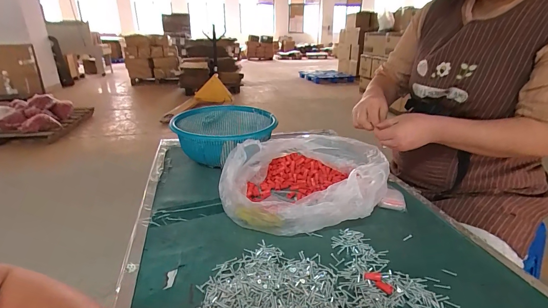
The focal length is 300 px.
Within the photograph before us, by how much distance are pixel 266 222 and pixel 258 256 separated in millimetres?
70

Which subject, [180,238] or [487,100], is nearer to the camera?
[180,238]

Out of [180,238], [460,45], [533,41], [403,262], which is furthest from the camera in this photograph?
[460,45]

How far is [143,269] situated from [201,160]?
15.90 inches

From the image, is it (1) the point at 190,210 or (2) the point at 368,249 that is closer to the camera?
(2) the point at 368,249

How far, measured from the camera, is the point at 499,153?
0.647m

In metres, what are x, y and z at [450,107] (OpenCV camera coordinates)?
(0.431, -0.113, 0.735)

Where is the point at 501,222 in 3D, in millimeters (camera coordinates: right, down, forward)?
(486, 147, 646)

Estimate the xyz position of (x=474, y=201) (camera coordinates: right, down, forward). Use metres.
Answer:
(0.466, 0.110, 0.701)

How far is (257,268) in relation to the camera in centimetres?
46.1

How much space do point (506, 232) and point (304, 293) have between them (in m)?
0.505

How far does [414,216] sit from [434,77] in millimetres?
363

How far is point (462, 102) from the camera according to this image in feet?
2.317

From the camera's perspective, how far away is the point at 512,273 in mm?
484

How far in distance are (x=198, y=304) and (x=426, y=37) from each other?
0.844 metres

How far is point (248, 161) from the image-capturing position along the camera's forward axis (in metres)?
0.706

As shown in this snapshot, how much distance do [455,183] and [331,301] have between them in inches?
20.42

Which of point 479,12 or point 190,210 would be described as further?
point 479,12

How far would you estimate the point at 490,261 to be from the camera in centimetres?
50.7

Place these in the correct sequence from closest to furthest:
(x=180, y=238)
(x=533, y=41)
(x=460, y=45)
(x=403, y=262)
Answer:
(x=403, y=262)
(x=180, y=238)
(x=533, y=41)
(x=460, y=45)

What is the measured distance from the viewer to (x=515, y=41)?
25.42 inches

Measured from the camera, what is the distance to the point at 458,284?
1.479ft

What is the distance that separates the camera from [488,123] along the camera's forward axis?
619mm
